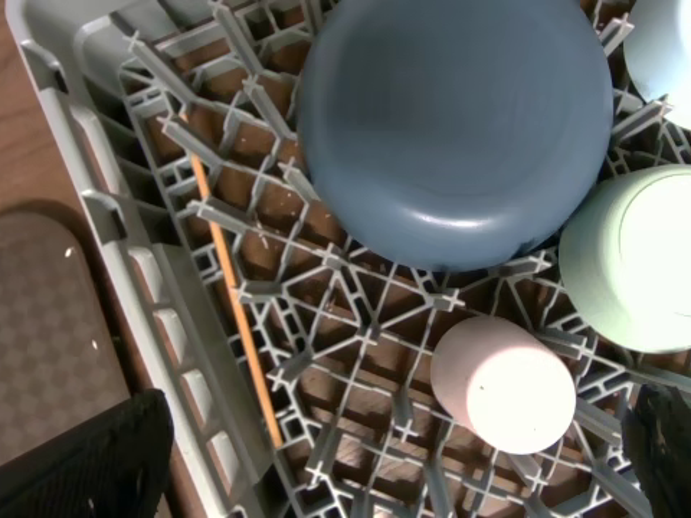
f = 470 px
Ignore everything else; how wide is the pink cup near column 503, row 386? around 5.8 cm
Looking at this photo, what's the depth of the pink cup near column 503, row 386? around 23.8 cm
